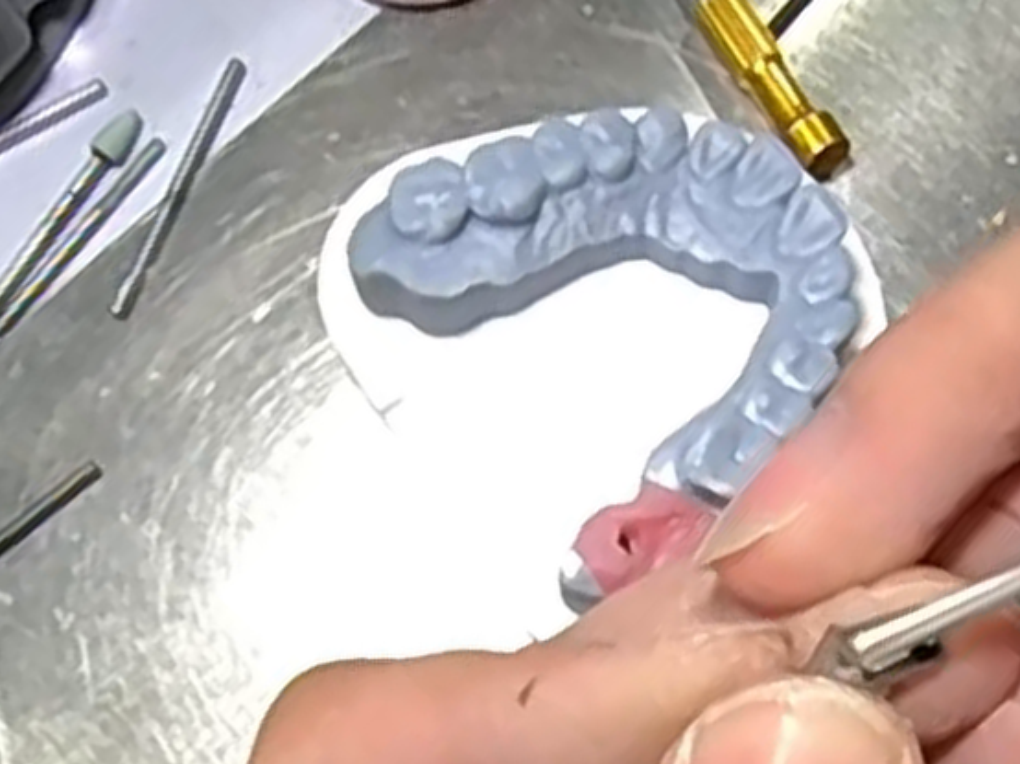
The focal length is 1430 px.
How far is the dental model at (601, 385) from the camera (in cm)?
19.3
